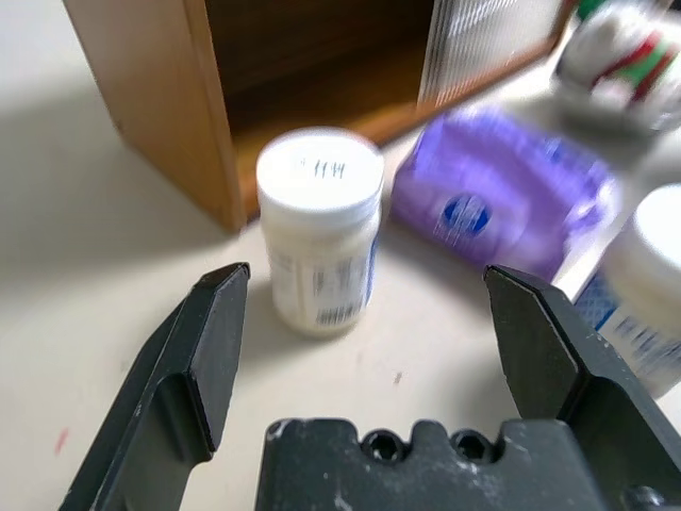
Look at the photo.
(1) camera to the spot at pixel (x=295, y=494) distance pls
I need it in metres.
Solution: The spot at pixel (x=295, y=494) lies at roughly 0.055 m from the camera.
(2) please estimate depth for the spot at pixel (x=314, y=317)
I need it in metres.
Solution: Seen from the camera, the spot at pixel (x=314, y=317) lies at a depth of 0.200 m.
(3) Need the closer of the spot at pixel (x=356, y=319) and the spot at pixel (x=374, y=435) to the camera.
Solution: Depth-wise, of the spot at pixel (x=356, y=319) and the spot at pixel (x=374, y=435), the nearer is the spot at pixel (x=374, y=435).
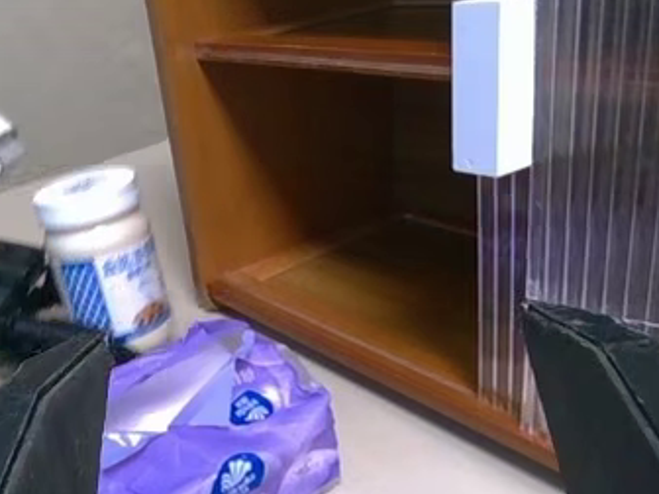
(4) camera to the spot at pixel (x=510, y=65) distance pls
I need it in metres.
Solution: The spot at pixel (x=510, y=65) lies at roughly 0.271 m from the camera.
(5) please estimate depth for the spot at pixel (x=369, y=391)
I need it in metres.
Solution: Seen from the camera, the spot at pixel (x=369, y=391) lies at a depth of 0.396 m.
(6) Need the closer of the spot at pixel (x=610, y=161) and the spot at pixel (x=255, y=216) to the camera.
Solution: Depth-wise, of the spot at pixel (x=610, y=161) and the spot at pixel (x=255, y=216), the nearer is the spot at pixel (x=610, y=161).
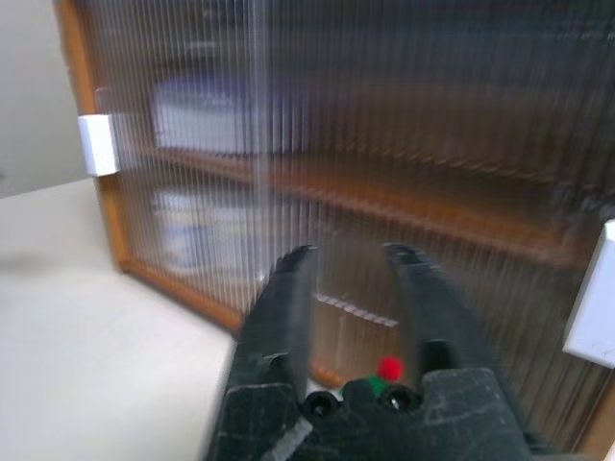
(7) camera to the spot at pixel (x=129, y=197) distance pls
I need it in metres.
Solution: The spot at pixel (x=129, y=197) lies at roughly 0.398 m from the camera.
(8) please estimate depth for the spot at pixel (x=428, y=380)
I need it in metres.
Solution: Seen from the camera, the spot at pixel (x=428, y=380) lies at a depth of 0.063 m.
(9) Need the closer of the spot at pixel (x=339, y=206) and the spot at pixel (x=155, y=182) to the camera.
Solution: Depth-wise, of the spot at pixel (x=339, y=206) and the spot at pixel (x=155, y=182), the nearer is the spot at pixel (x=339, y=206).
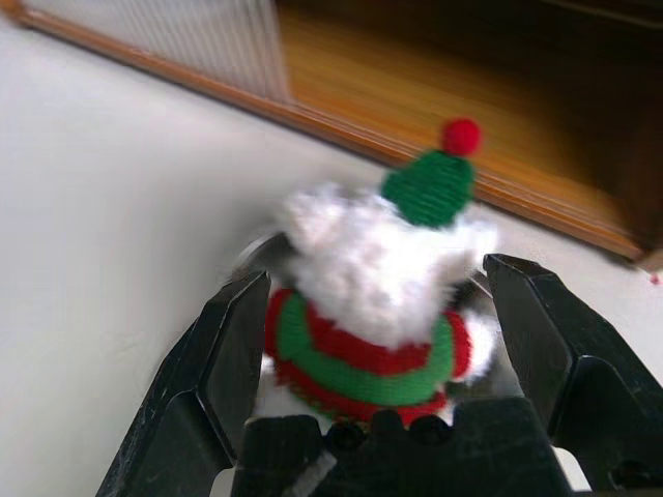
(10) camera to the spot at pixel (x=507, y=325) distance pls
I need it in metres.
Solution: The spot at pixel (x=507, y=325) lies at roughly 0.095 m from the camera.
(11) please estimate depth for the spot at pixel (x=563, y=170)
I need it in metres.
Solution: Seen from the camera, the spot at pixel (x=563, y=170) lies at a depth of 0.213 m.
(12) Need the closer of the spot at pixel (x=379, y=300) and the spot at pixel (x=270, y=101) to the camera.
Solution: Depth-wise, of the spot at pixel (x=379, y=300) and the spot at pixel (x=270, y=101), the nearer is the spot at pixel (x=379, y=300).
